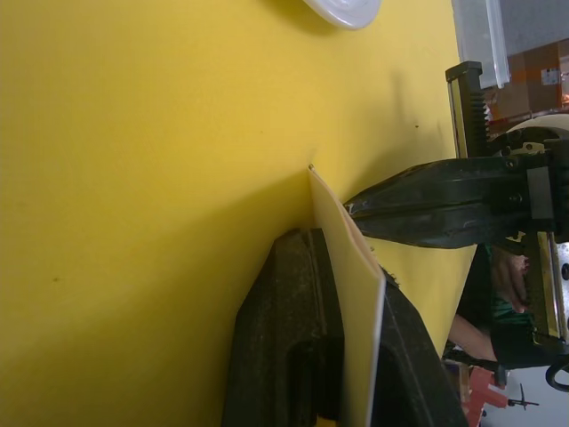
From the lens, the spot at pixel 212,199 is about 7 cm away.
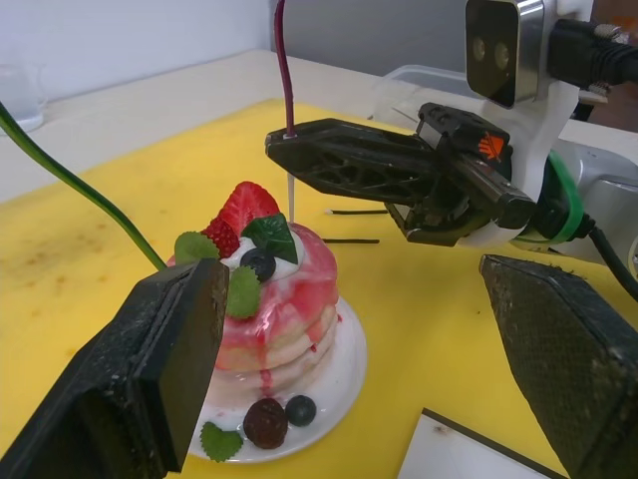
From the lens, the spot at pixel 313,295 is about 18 cm away.
